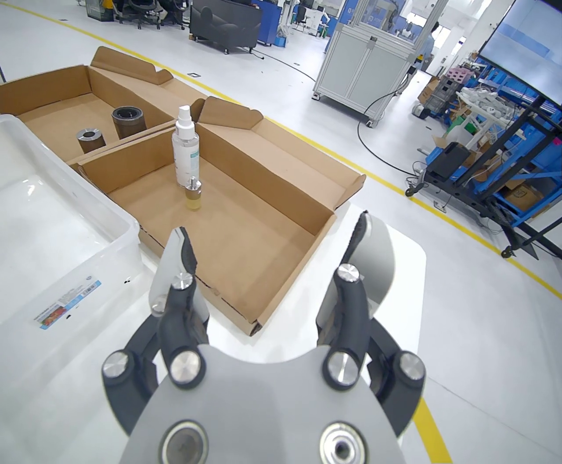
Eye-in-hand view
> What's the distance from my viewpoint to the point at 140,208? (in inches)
13.3 in.
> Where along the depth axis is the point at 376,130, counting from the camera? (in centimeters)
267.9 cm.
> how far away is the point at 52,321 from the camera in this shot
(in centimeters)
17.2 cm.
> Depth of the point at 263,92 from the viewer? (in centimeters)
249.6 cm.
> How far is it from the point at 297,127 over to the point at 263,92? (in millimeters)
820 mm.
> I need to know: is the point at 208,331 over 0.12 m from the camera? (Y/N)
Y.
